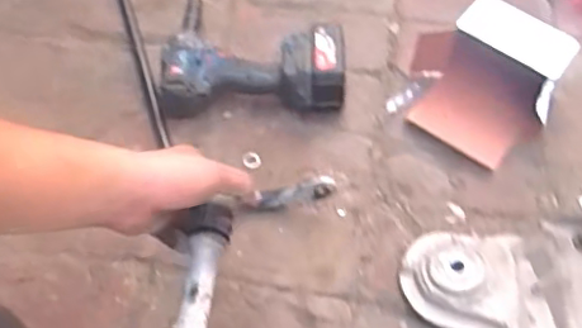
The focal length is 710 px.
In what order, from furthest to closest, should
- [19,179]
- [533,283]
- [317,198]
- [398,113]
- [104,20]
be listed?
[104,20] > [398,113] > [317,198] > [533,283] > [19,179]

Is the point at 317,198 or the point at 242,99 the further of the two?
the point at 242,99

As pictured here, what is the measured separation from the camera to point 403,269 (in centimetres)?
79.2

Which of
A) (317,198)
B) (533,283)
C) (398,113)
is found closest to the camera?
(533,283)

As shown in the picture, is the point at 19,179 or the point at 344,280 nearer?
the point at 19,179

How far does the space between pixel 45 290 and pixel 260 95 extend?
0.367m

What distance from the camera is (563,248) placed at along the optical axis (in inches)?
29.77

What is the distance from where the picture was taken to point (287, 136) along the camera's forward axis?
930 millimetres

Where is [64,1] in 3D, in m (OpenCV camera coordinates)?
(-0.356, -0.255, 1.106)

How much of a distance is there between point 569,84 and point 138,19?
2.066 ft

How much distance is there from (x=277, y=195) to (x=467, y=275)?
0.773 feet

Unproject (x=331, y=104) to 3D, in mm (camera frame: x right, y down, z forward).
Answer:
(53, -78, 926)

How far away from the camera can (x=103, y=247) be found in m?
0.827

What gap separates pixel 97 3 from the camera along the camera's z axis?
1094 mm

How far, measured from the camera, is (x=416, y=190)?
87.9cm

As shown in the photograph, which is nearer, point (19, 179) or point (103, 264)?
point (19, 179)

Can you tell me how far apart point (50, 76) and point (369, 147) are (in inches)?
18.45

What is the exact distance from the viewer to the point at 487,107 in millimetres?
897

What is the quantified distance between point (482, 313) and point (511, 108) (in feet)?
0.898

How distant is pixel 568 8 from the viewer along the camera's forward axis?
3.417ft

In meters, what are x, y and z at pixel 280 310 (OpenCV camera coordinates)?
(-0.011, 0.162, 0.778)

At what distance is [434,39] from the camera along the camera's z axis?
3.047 feet

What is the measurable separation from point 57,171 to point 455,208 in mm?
526
